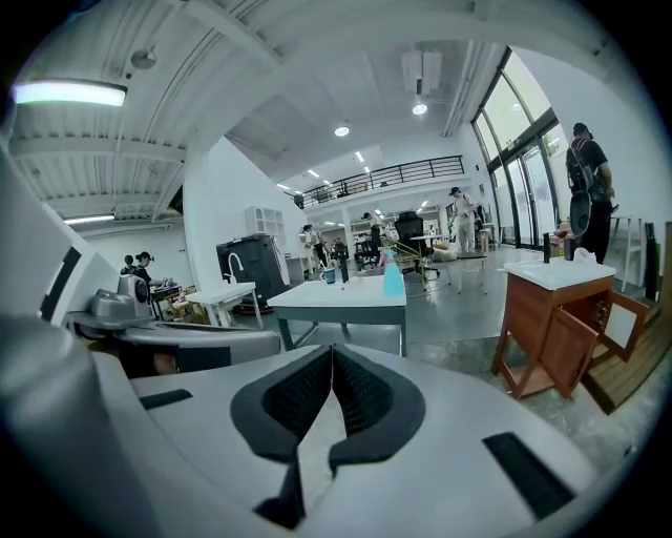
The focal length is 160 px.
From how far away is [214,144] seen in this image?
1.442m

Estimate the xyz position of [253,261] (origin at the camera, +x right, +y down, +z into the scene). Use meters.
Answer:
(-1.022, -0.067, 1.874)

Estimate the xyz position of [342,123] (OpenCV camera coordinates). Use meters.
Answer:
(0.301, -5.333, 4.742)

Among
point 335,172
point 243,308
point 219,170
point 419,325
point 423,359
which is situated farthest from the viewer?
point 335,172

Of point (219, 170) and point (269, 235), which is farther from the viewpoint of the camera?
point (219, 170)

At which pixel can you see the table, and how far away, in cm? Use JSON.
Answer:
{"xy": [348, 298], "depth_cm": 67.1}

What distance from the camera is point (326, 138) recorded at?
209.43 inches

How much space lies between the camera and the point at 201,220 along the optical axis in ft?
5.228

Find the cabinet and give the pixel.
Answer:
(546, 316)

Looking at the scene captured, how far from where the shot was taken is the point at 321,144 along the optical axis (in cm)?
551.9

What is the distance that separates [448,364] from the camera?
0.693 meters

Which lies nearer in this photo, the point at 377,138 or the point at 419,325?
the point at 419,325

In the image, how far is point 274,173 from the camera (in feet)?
21.205

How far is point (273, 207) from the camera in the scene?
381.3 cm

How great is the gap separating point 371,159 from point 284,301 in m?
6.938

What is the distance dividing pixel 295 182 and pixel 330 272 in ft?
24.159

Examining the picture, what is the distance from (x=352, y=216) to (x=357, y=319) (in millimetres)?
6440

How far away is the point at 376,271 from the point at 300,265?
5.971 feet

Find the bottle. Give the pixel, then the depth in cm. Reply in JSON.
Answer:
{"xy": [394, 276], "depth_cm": 60.3}

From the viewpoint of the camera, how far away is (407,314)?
4.456ft
